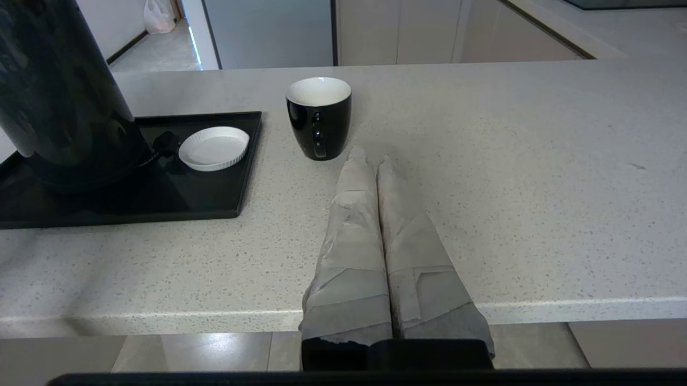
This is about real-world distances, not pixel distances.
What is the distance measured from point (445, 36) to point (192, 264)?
1.969 metres

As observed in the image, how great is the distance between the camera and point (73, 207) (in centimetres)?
42.8

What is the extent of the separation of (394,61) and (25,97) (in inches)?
74.00

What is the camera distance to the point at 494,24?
153.5cm

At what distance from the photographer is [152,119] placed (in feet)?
1.907

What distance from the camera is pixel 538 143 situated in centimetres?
52.7

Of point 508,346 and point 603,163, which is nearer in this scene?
point 603,163

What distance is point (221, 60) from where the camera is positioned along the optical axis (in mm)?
1843

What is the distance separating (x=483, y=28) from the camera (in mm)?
1646

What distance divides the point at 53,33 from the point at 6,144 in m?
0.281

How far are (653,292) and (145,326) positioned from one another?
494 millimetres

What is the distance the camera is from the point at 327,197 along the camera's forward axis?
44.2 cm

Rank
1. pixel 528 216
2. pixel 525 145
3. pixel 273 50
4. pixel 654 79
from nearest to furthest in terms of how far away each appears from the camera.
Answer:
1. pixel 528 216
2. pixel 525 145
3. pixel 654 79
4. pixel 273 50

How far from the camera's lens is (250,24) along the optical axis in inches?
67.78

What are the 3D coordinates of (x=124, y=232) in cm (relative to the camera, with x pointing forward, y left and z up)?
(40.2, 26.0, -4.4)

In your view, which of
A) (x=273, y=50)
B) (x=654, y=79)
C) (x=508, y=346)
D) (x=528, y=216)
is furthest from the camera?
(x=273, y=50)

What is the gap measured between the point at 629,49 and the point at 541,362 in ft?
2.951

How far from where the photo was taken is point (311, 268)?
0.359m

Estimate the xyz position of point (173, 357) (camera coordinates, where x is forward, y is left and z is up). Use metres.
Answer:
(1.044, 0.525, -0.495)

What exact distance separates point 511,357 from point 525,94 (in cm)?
81.5

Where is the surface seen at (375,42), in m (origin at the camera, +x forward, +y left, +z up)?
(1.921, -0.167, 0.853)

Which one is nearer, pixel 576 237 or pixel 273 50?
pixel 576 237

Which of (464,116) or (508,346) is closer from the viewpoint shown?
(464,116)
